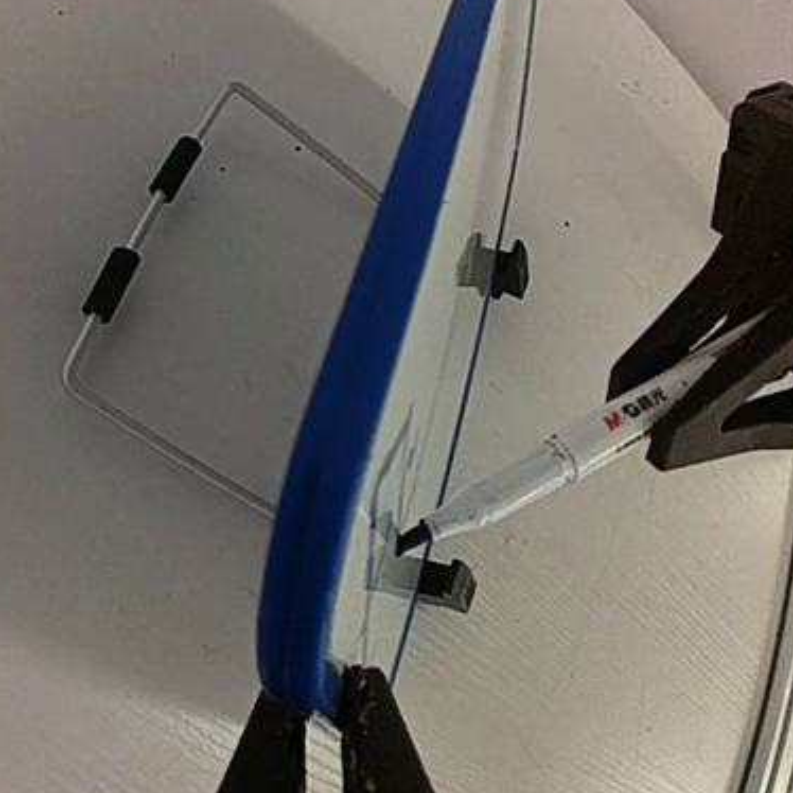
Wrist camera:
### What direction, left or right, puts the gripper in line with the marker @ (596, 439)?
right

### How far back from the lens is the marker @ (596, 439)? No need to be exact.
~131 millimetres

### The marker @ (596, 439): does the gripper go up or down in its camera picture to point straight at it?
up

